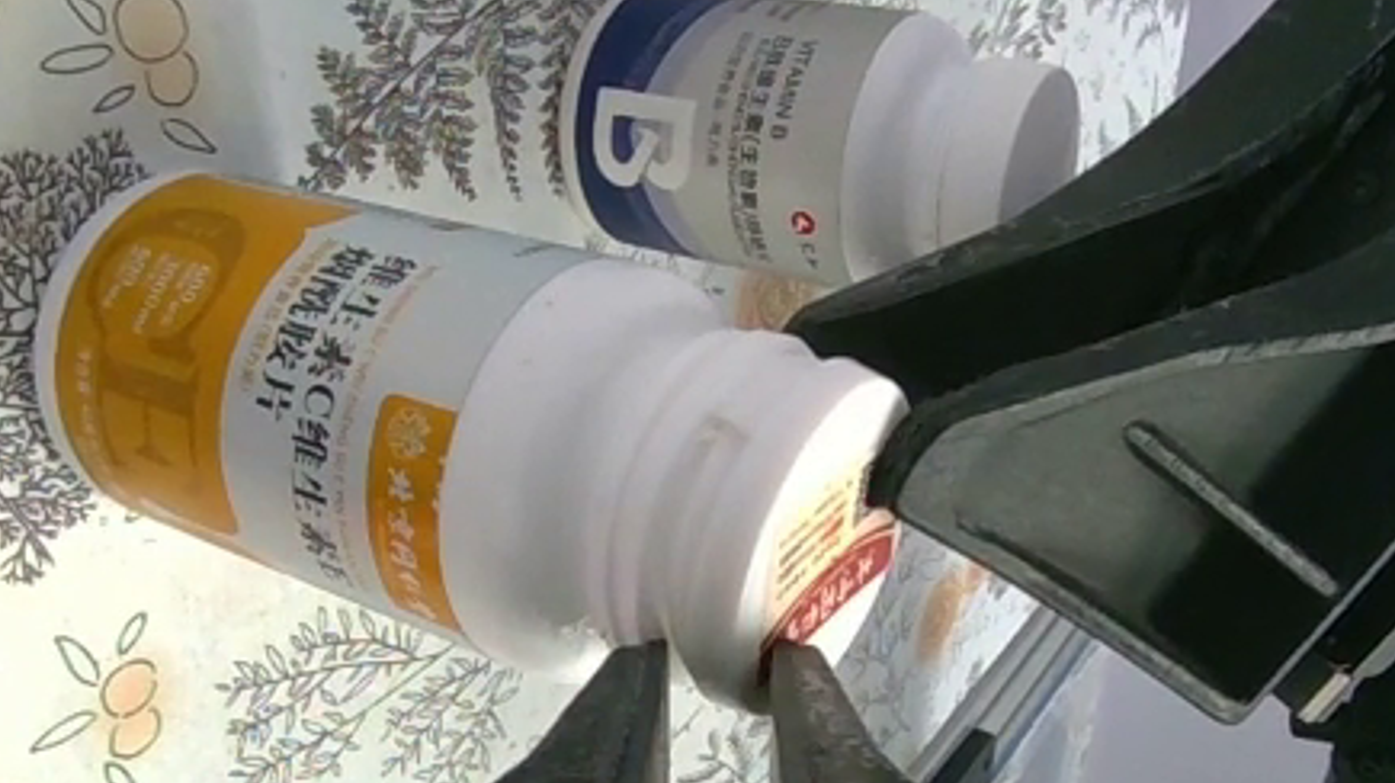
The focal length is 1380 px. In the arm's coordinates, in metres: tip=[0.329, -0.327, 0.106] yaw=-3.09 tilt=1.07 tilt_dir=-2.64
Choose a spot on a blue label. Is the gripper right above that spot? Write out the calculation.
Blue label: at (659, 14)
Going straight down, the gripper lands at: (112, 459)
Offset right in the picture: about 0.115 m
Offset up in the picture: about 0.047 m
Picture right, in the arm's axes = (cos(yaw), sin(yaw)) = (cos(-3.09), sin(-3.09)) = (-0.999, -0.052)
Picture up, in the arm's axes = (-sin(yaw), cos(yaw)) = (0.052, -0.999)
Move = offset right * picture right + offset up * picture up = 0.115 * (-0.999, -0.052) + 0.047 * (0.052, -0.999) = (-0.112, -0.053) m
Target = tip + move = (0.329, -0.327) + (-0.112, -0.053) = (0.217, -0.380) m
Length of the move = sqrt((-0.112)^2 + (-0.053)^2) = 0.124 m
Lined up (within 0.02 m)? 0.124 >= 0.02, so no
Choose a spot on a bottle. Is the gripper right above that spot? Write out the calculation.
Bottle: at (434, 409)
Going straight down, the gripper lands at: (112, 459)
Offset right in the picture: about -0.006 m (as if seen from straight overhead; perspective puts the point's pixel right of the landing spot)
Offset up in the picture: about 0.025 m
Picture right, in the arm's axes = (cos(yaw), sin(yaw)) = (cos(-3.09), sin(-3.09)) = (-0.999, -0.052)
Picture up, in the arm's axes = (-sin(yaw), cos(yaw)) = (0.052, -0.999)
Move = offset right * picture right + offset up * picture up = -0.006 * (-0.999, -0.052) + 0.025 * (0.052, -0.999) = (0.007, -0.025) m
Target = tip + move = (0.329, -0.327) + (0.007, -0.025) = (0.336, -0.352) m
Length of the move = sqrt(0.007^2 + (-0.025)^2) = 0.026 m
Lined up (within 0.02 m)? 0.026 >= 0.02, so no
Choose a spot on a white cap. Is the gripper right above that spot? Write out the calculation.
White cap: at (1008, 104)
Going straight down, the gripper lands at: (112, 459)
Offset right in the picture: about 0.114 m
Offset up in the picture: about 0.039 m
Picture right, in the arm's axes = (cos(yaw), sin(yaw)) = (cos(-3.09), sin(-3.09)) = (-0.999, -0.052)
Picture up, in the arm's axes = (-sin(yaw), cos(yaw)) = (0.052, -0.999)
Move = offset right * picture right + offset up * picture up = 0.114 * (-0.999, -0.052) + 0.039 * (0.052, -0.999) = (-0.112, -0.045) m
Target = tip + move = (0.329, -0.327) + (-0.112, -0.045) = (0.217, -0.372) m
Length of the move = sqrt((-0.112)^2 + (-0.045)^2) = 0.121 m
Lined up (within 0.02 m)? 0.121 >= 0.02, so no
